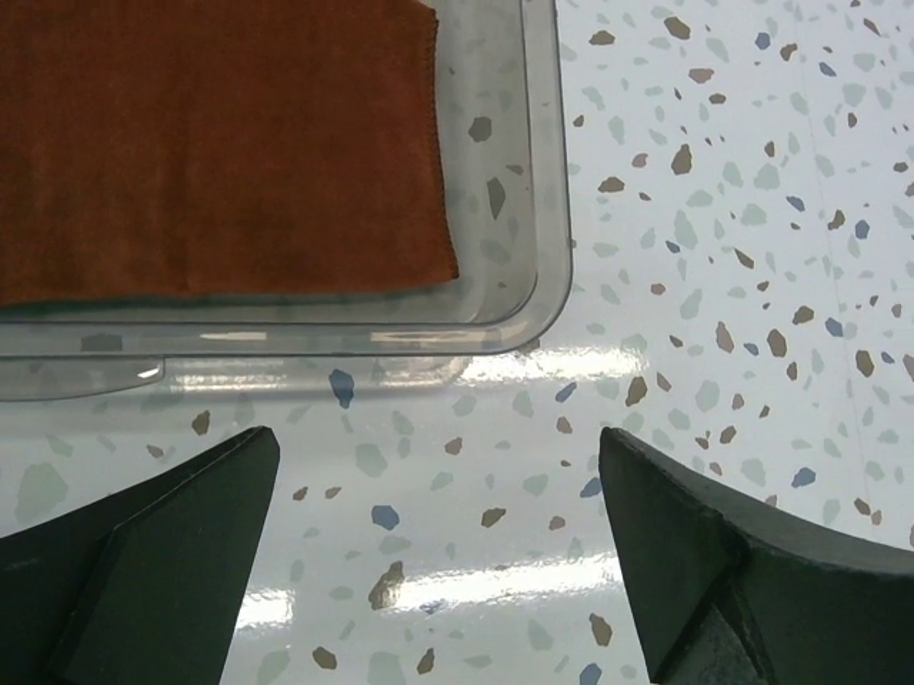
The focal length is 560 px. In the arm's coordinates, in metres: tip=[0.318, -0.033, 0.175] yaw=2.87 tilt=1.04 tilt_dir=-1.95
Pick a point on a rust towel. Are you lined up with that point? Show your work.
Rust towel: at (197, 146)
Where the gripper would land, going straight down: (393, 446)
Gap right in the picture ≈ -0.104 m
Gap up in the picture ≈ 0.147 m
Picture right, in the arm's axes = (cos(yaw), sin(yaw)) = (cos(2.87), sin(2.87)) = (-0.963, 0.268)
Picture up, in the arm's axes = (-sin(yaw), cos(yaw)) = (-0.268, -0.963)
Move = gap right × picture right + gap up × picture up = -0.104 × (-0.963, 0.268) + 0.147 × (-0.268, -0.963) = (0.061, -0.169) m
Target = tip + move = (0.318, -0.033) + (0.061, -0.169) = (0.379, -0.202) m
Distance to move = √(0.061² + (-0.169)²) = 0.180 m
Lined up (within 0.02 m)? 0.180 ≥ 0.02, so no
